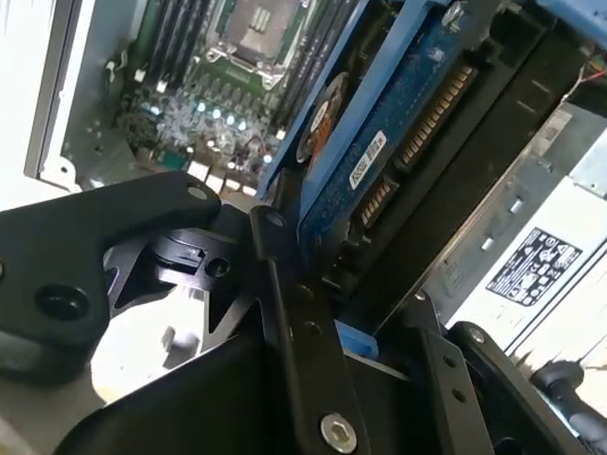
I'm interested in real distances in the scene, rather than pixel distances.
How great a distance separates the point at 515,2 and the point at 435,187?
0.039 metres

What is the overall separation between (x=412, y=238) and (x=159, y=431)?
6.6 centimetres

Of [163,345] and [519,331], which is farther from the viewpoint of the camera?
[163,345]

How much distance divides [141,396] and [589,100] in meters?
0.441

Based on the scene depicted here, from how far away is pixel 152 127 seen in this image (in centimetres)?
44.8

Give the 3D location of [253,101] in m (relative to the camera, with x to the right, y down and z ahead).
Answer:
(-0.048, -0.121, 0.435)

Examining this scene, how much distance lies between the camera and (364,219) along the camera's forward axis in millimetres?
107

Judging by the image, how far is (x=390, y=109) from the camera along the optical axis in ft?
0.368

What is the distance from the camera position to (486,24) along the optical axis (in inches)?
3.47

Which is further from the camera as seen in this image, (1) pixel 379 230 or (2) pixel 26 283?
(1) pixel 379 230

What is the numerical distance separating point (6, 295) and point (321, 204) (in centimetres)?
8.1

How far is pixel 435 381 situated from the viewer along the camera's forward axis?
0.088 meters

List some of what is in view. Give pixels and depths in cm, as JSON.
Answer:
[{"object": "disk", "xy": [410, 123], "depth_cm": 10.0}]

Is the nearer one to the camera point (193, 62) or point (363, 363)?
point (363, 363)

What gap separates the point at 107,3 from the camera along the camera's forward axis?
0.308 meters

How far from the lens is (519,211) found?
353mm

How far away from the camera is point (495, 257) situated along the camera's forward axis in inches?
14.16

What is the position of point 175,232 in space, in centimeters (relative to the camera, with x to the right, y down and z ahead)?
(-2.8, 0.1, 10.0)
